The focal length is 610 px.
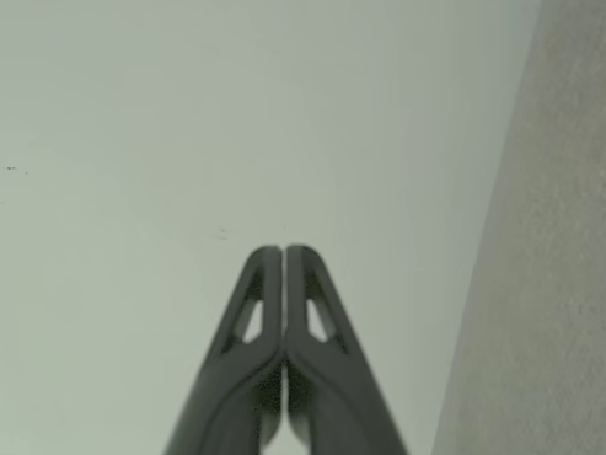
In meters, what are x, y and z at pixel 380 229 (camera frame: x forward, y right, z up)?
(0.704, 0.089, -0.002)

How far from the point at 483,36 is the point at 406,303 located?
34.2cm

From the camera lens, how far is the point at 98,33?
0.57m

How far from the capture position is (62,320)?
0.78 meters

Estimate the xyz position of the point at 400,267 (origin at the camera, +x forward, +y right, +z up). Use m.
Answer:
(0.738, 0.117, -0.048)

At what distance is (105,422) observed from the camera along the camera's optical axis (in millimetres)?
900

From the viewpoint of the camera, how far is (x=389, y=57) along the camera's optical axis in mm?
587

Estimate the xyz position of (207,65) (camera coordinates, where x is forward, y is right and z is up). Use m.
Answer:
(0.587, -0.095, 0.159)

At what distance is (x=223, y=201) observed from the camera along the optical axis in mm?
677

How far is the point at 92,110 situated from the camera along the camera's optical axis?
612 millimetres

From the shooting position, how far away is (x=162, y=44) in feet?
1.89

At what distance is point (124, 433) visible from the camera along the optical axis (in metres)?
0.92

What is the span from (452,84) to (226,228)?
294mm

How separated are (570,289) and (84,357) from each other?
27.71 inches

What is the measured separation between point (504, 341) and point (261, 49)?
356 millimetres

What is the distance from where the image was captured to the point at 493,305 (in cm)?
39.7
